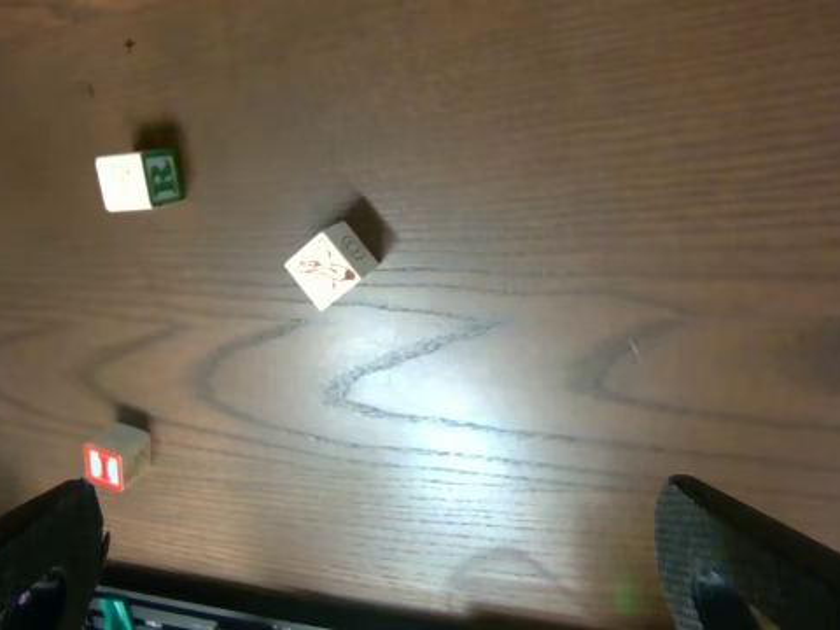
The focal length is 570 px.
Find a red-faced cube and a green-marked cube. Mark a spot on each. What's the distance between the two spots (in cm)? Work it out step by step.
Red-faced cube: at (116, 454), depth ~ 37.1 cm
Green-marked cube: at (139, 175), depth ~ 29.6 cm
Difference in the image plane ~ 17.1 cm
Depth difference = 37.1 - 29.6 = 7.5 cm
Distance = sqrt(difference in the image plane**2 + depth difference**2) = sqrt(17.1**2 + 7.5**2) = 18.7 cm
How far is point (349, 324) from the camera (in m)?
0.318
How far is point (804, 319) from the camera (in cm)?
24.5
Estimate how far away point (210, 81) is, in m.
0.298
